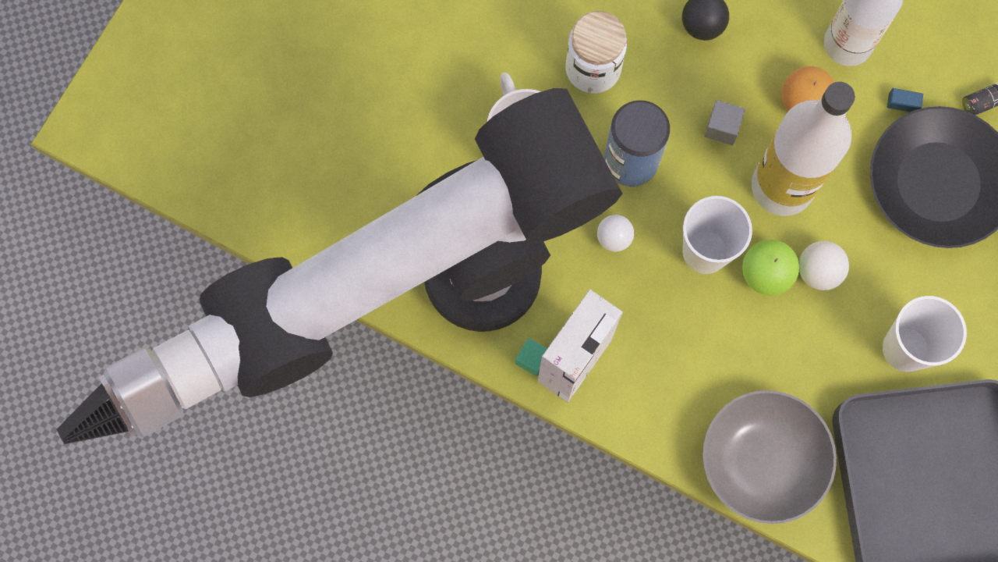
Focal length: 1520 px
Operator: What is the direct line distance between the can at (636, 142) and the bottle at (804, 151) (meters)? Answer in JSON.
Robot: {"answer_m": 0.19}
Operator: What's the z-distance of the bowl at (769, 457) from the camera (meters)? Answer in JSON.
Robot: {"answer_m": 1.72}
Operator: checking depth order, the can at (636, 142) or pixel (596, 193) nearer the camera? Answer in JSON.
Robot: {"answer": "pixel (596, 193)"}
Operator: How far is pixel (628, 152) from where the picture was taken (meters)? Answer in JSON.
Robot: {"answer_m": 1.69}
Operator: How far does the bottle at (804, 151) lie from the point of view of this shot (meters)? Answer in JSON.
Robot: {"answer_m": 1.60}
